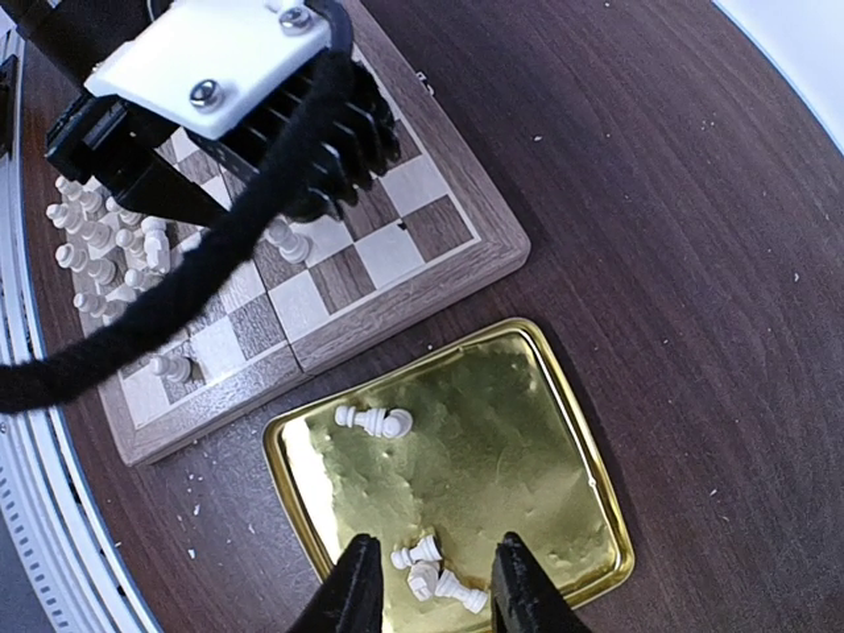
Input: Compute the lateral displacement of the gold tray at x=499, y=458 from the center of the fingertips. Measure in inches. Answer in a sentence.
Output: Seen from the wrist camera, the gold tray at x=499, y=458 is offset from the fingertips by 1.5 in right.
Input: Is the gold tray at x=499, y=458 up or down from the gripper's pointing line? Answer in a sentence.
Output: In the gripper frame, the vertical direction toward the gold tray at x=499, y=458 is down.
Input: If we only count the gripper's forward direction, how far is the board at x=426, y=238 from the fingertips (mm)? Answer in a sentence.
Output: The approach depth from the fingertips to the board at x=426, y=238 is about 177 mm.
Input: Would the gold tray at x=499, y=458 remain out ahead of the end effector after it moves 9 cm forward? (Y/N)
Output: Y.
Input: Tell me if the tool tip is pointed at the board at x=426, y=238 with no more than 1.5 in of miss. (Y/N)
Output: Y.
